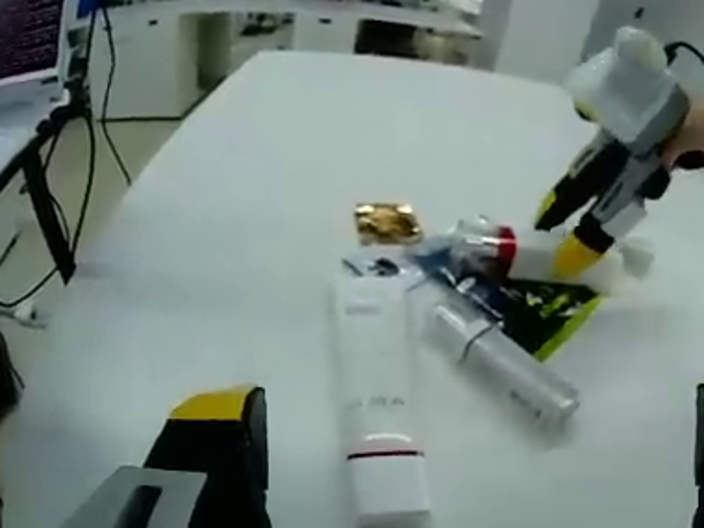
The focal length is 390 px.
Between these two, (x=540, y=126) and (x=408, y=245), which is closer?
(x=408, y=245)

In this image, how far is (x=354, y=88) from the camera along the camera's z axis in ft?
2.429

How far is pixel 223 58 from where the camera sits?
8.707ft

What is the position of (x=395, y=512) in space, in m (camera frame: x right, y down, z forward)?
(0.012, 0.122, 0.165)

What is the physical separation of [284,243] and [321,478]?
8.38 inches

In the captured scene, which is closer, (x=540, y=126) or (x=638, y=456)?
(x=638, y=456)

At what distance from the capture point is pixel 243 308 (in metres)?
0.297

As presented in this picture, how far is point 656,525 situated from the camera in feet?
0.493

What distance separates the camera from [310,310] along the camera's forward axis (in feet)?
0.986

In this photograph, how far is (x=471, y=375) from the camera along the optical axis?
10.15 inches

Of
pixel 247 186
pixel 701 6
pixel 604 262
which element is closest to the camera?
pixel 604 262

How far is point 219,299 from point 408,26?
3.224m

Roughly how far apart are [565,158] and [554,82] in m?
2.534

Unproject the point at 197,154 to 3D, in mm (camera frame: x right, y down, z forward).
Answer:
(-215, -135, 483)

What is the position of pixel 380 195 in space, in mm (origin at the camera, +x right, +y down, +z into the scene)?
(31, -75, 430)

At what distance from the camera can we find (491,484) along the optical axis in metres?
0.195

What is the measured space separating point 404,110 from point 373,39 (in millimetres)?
2654

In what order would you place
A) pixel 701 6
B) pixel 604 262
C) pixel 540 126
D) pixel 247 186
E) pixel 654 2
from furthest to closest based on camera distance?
pixel 654 2 → pixel 701 6 → pixel 540 126 → pixel 247 186 → pixel 604 262

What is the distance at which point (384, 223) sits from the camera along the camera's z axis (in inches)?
15.33

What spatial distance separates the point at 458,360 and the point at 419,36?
334.5cm

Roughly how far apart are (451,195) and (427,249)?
0.372ft

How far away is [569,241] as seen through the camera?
10.54 inches
